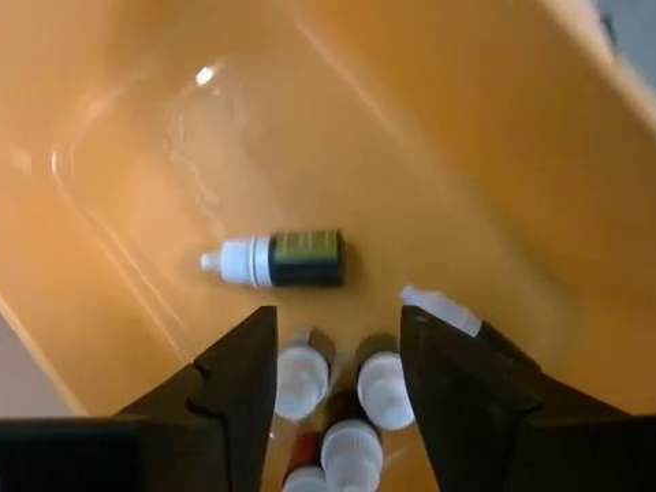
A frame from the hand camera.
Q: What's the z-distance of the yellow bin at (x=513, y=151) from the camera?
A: 11.7 cm
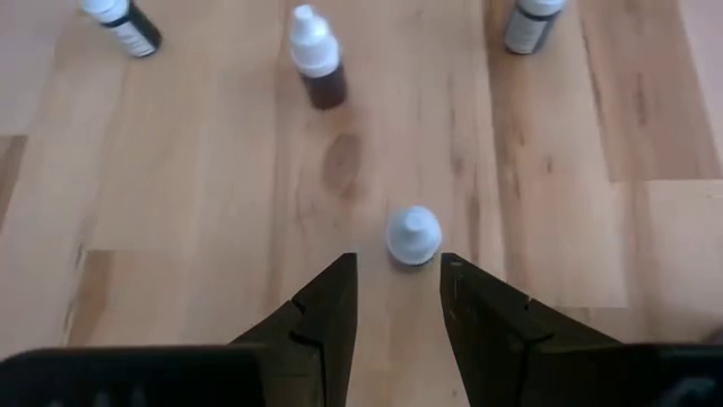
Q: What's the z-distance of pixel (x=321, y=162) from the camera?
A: 16.1 cm
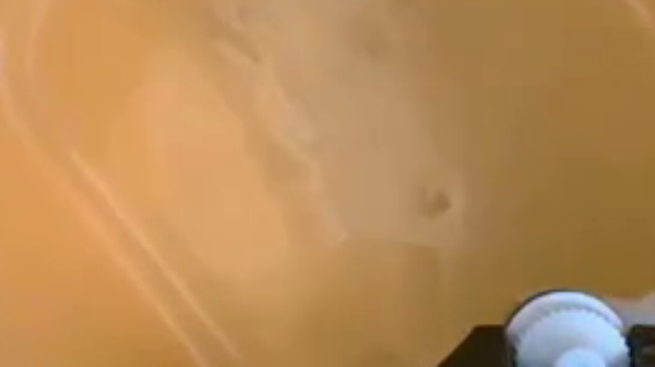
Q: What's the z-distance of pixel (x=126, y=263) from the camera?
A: 17.0 cm
